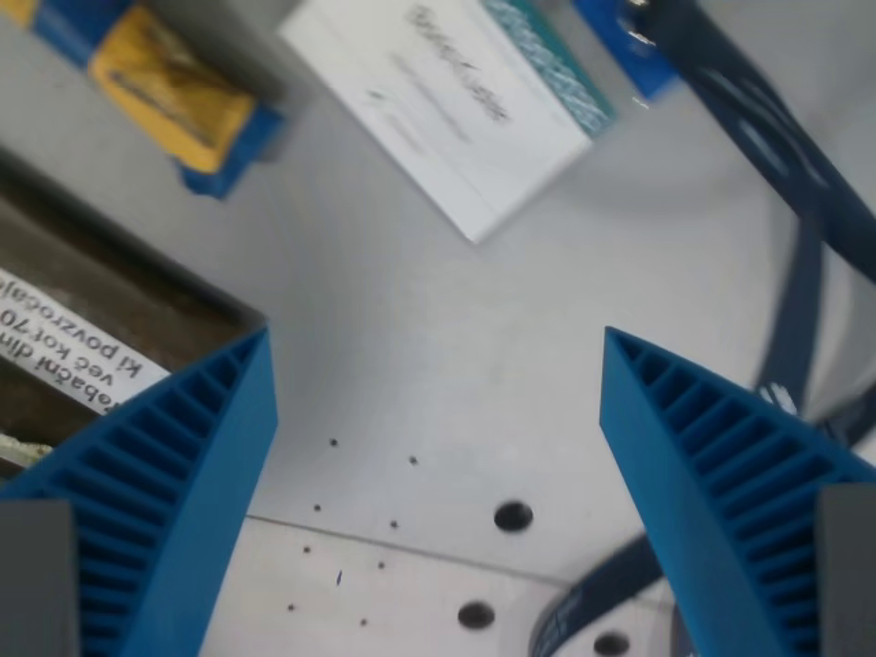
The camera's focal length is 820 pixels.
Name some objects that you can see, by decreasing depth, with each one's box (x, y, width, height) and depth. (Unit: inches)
1. brown tobacco pouch: [0, 162, 263, 284], 13.0 in
2. dark blue lanyard: [530, 0, 346, 657], 12.3 in
3. white cardboard box: [279, 0, 333, 242], 11.8 in
4. yellow and blue wrapper: [0, 0, 282, 198], 10.9 in

